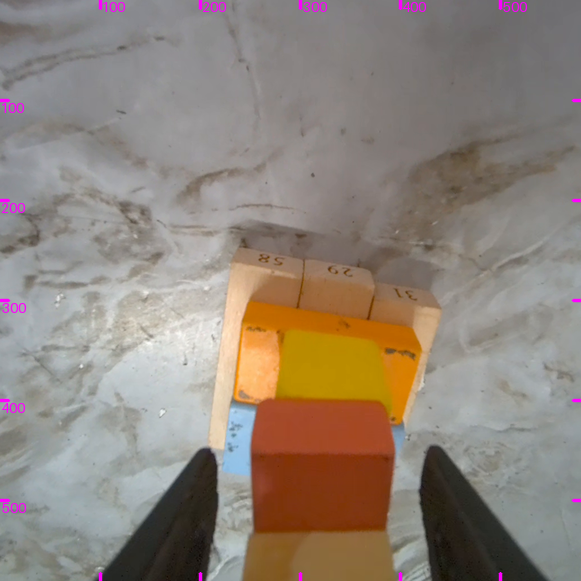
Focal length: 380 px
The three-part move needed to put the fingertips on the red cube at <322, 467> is 0.1 cm to the right, 1.7 cm up and 1.1 cm back.
